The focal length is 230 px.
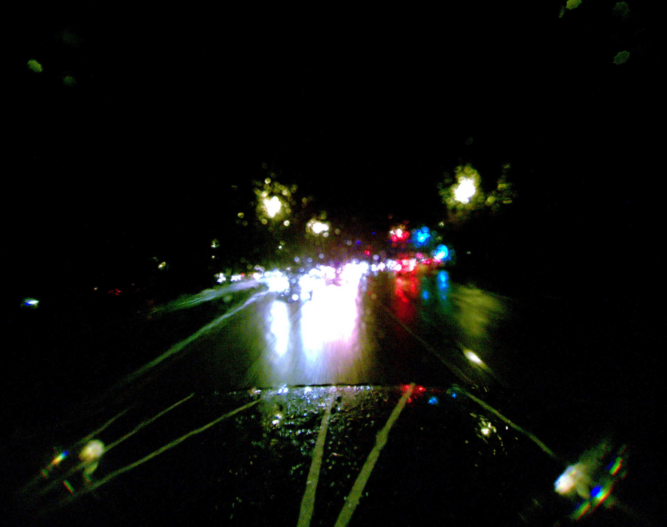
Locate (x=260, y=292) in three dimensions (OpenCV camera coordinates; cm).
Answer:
(-434, 155, 1356)

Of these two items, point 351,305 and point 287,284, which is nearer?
point 351,305

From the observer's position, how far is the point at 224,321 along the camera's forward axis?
7204 mm

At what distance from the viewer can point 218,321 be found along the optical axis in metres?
6.99

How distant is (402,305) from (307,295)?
471 cm

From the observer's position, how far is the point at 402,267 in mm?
24676

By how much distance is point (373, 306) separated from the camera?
8.80 m

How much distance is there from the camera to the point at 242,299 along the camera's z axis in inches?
447

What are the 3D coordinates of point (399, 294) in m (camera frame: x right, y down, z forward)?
(3.18, 1.38, 11.53)

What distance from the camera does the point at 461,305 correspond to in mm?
8347

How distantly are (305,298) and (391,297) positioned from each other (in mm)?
4032

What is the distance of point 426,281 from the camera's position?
56.8 ft

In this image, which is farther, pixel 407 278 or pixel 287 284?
pixel 407 278

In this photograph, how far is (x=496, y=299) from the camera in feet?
30.6

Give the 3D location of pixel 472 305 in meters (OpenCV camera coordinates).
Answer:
(4.76, 1.37, 8.11)

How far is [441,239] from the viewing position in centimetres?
3786

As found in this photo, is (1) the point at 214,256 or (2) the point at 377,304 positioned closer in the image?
(2) the point at 377,304

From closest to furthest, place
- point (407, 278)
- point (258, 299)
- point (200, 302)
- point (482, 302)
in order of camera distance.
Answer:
point (200, 302) → point (482, 302) → point (258, 299) → point (407, 278)

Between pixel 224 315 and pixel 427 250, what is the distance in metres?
36.8

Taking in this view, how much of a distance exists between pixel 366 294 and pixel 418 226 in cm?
3094

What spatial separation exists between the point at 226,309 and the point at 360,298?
5.66 m

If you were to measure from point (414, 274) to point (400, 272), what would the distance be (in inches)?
56.2

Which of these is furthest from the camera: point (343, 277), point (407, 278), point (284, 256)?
point (284, 256)
